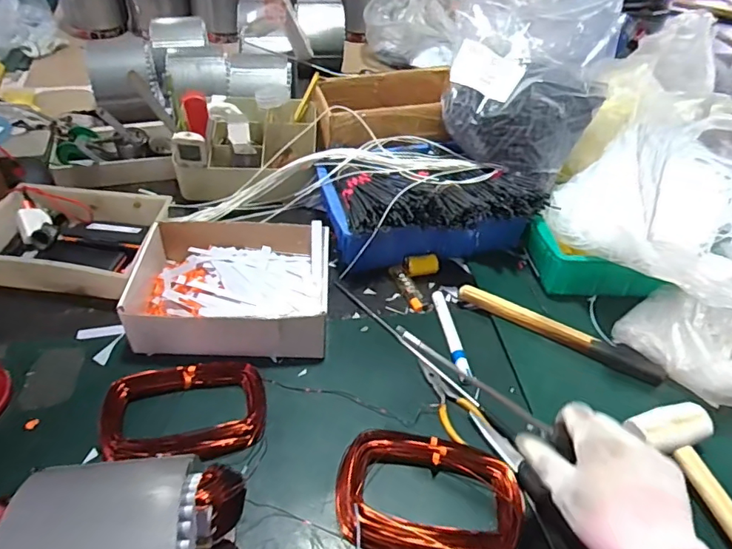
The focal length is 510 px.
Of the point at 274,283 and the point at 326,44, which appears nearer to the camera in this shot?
the point at 274,283

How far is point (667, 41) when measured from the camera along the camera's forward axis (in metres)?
0.90

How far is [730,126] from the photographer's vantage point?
54.3 centimetres

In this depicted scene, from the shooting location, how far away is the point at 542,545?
50.6 centimetres

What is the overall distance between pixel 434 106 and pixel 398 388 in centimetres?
51.2

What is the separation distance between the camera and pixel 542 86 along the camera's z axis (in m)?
0.73

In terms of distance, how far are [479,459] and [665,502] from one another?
18.7 centimetres

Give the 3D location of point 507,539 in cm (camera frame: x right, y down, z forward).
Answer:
(13.3, 25.3, 49.7)

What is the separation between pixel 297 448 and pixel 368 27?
1106 millimetres

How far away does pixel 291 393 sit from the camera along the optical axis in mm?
608

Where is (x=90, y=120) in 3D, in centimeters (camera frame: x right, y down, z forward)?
(-58.5, -32.6, 104.9)

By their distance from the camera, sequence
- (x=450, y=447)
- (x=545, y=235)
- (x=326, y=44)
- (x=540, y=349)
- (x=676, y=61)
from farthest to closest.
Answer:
(x=326, y=44), (x=676, y=61), (x=545, y=235), (x=540, y=349), (x=450, y=447)

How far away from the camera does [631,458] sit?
0.41m

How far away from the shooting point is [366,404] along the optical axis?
0.62 m

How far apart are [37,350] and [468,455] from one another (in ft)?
1.82

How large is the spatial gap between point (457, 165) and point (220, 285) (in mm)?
395

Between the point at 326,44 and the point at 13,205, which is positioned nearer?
the point at 13,205

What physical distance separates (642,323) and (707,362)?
0.317ft

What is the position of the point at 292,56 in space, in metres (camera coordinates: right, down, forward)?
(-0.148, -0.436, 1.014)

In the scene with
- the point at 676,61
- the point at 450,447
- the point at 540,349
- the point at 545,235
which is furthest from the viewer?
the point at 676,61

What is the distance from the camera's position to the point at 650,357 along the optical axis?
0.69 meters

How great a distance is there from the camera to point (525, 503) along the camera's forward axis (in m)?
0.53
